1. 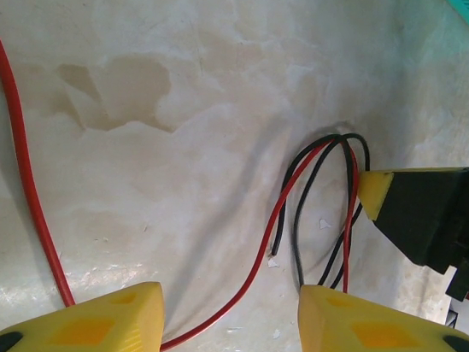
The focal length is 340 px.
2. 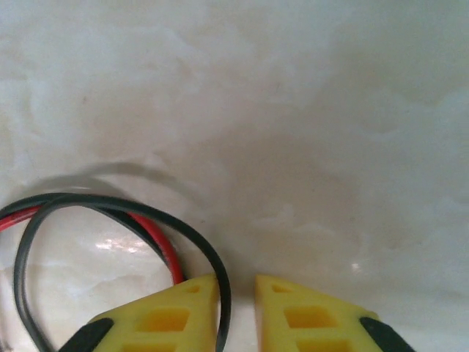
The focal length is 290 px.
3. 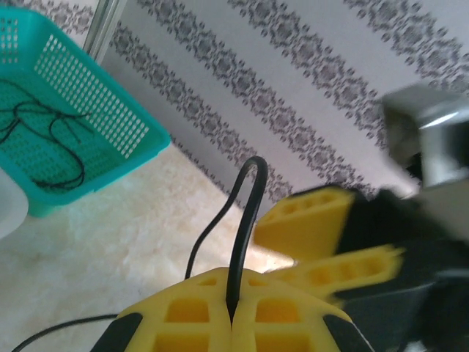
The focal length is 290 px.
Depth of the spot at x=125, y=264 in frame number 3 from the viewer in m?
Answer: 0.44
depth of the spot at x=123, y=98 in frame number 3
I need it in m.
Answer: 0.52
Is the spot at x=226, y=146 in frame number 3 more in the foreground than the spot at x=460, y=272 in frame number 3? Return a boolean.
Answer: false
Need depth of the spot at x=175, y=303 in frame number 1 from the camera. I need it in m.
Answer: 0.15
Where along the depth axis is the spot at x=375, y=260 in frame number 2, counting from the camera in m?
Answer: 0.09
